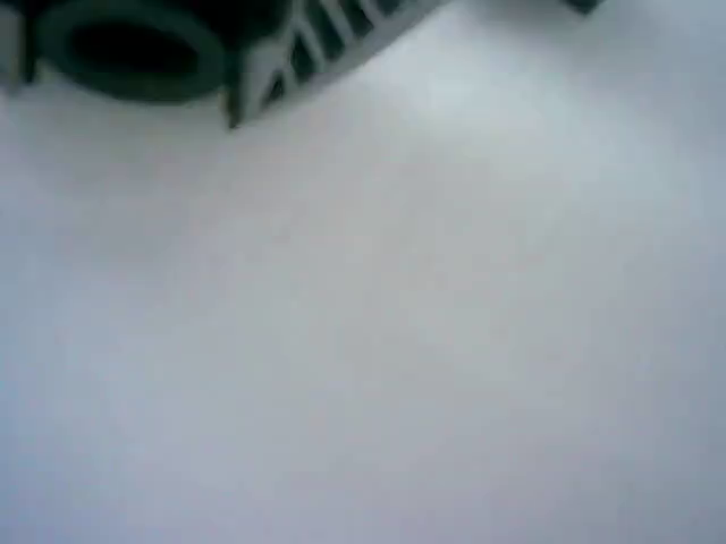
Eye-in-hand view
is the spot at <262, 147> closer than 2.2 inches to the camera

no

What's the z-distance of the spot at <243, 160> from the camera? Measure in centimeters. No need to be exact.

12

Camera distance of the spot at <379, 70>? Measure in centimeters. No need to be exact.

12

